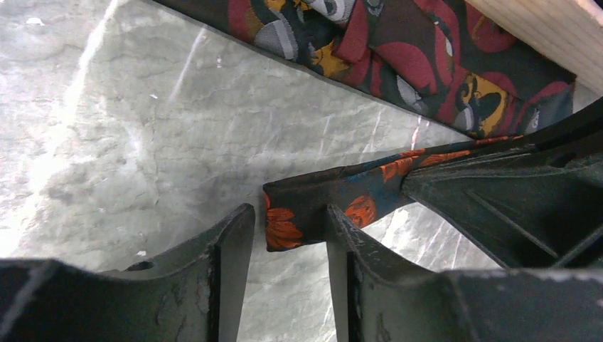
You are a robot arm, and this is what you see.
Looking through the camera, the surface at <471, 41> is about 19 cm away.
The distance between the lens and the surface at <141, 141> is 12 cm.
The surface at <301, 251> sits 18 cm from the camera.
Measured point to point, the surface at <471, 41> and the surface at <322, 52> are 11 cm apart.
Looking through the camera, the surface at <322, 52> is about 14 cm away.
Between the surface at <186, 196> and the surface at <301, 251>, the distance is 7 cm.
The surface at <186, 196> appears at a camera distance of 14 cm.
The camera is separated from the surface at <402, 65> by 16 cm.
